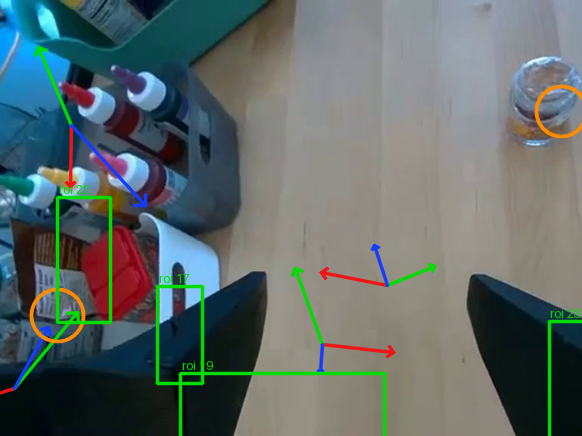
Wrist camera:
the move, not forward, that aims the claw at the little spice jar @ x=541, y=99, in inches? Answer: Right by 4.8 in, up by 1.7 in.
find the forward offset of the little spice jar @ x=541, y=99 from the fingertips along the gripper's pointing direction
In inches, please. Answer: About 6.3 in.
